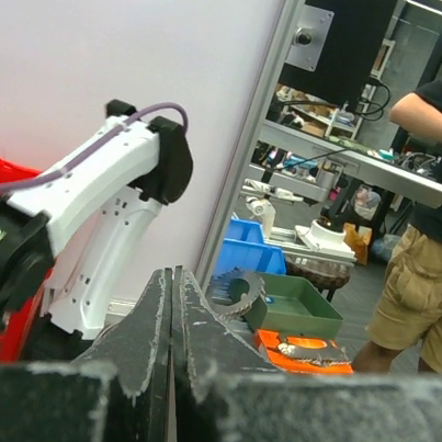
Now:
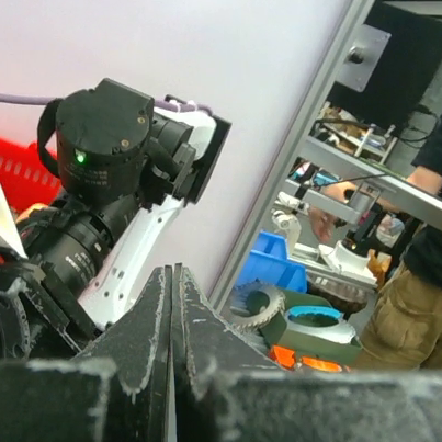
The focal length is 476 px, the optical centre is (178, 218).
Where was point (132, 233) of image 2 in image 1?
[97, 238]
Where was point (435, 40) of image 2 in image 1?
[378, 13]
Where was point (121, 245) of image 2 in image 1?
[86, 251]
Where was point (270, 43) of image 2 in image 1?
[216, 33]
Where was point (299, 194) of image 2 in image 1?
[266, 178]
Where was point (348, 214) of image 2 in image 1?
[315, 192]
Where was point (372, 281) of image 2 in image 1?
[351, 255]
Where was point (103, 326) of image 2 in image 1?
[81, 330]
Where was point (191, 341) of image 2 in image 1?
on the gripper
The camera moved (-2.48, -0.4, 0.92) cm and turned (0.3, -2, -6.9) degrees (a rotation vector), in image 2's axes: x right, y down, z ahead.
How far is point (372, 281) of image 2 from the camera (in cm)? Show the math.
In image 1: (351, 255)
Lens distortion: small
Without the rotation = (351, 255) rotated by (-0.3, 2, 6.9) degrees = (364, 280)
Disparity in x = 364 - 372 = -8 px, too small to triangulate
Estimated depth: about 144.4 cm
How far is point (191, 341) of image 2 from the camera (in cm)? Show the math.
In image 1: it moves with the camera, so can't triangulate
Estimated depth: about 8.8 cm
